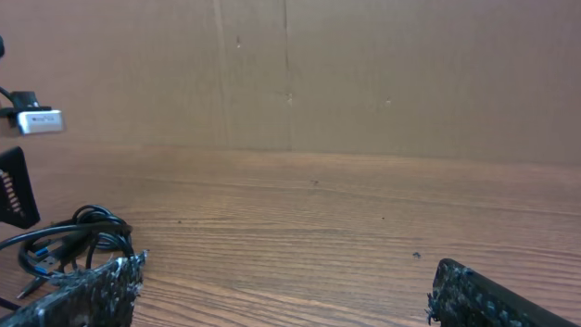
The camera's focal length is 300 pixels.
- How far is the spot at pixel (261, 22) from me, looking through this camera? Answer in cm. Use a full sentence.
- The camera is separated from the spot at pixel (261, 22) by 57.1 centimetres.
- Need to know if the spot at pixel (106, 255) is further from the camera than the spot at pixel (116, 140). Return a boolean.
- false
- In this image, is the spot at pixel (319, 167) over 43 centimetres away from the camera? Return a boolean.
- true
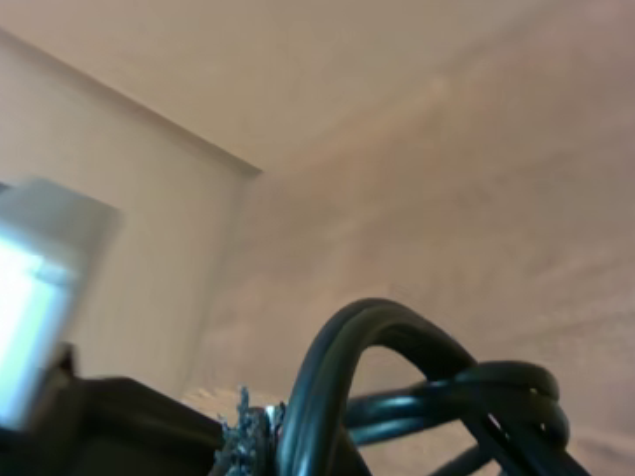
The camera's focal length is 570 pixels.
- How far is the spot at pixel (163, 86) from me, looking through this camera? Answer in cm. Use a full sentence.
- The camera is separated from the spot at pixel (163, 86) by 83.1 centimetres.
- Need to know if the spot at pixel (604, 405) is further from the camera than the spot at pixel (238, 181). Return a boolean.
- false
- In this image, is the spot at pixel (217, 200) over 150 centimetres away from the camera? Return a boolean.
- false
